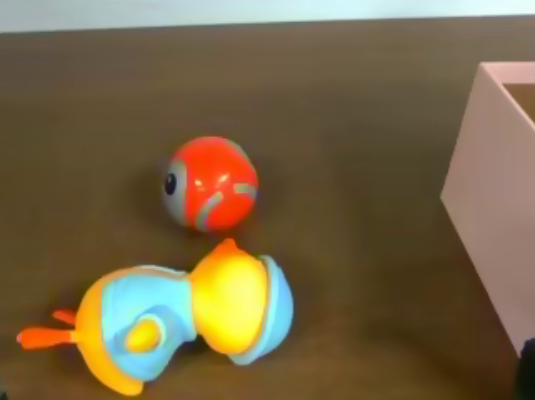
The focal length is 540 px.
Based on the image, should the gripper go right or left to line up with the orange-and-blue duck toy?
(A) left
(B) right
(A) left

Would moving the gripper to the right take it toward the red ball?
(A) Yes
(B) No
(B) No

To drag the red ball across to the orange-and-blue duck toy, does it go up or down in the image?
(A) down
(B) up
(A) down

